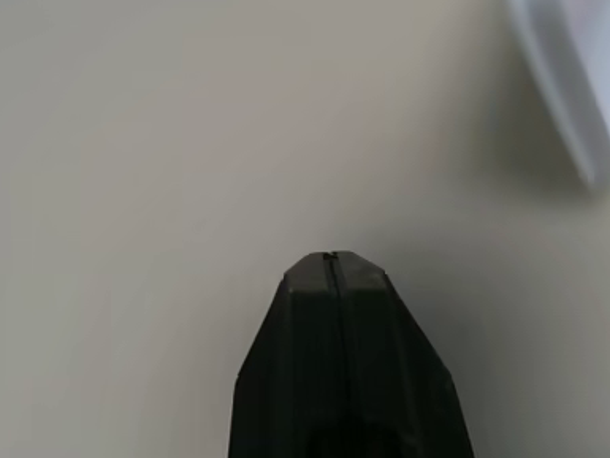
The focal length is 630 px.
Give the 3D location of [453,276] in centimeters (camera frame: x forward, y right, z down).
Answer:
(16.1, 3.8, 1.2)

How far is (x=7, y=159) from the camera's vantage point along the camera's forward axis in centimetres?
22.3

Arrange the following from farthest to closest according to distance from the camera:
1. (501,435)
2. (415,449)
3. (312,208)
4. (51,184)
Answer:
(51,184)
(312,208)
(501,435)
(415,449)

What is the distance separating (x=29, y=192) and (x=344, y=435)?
0.177 m

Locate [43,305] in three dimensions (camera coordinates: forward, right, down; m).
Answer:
(0.202, -0.086, 0.025)

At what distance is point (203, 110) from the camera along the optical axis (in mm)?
198

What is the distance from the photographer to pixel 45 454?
187 millimetres

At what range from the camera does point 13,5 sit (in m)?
0.242

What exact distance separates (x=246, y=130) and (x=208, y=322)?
0.059 meters

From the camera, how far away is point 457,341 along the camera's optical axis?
0.157 metres

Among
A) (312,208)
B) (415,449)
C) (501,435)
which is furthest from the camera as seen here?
(312,208)

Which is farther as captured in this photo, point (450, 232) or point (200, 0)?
point (200, 0)

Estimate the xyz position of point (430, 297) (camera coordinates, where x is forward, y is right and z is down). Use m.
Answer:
(0.162, 0.032, 0.018)

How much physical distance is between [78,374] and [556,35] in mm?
162

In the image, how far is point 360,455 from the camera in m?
0.074

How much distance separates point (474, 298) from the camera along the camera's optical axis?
6.22 inches

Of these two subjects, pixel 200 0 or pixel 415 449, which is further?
pixel 200 0

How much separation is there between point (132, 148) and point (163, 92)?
0.069ft

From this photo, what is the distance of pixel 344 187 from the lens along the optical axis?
177mm

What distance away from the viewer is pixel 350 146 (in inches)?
7.07

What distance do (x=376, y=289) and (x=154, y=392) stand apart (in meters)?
0.106

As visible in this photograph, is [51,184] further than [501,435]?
Yes

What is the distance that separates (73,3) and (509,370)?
0.642 ft
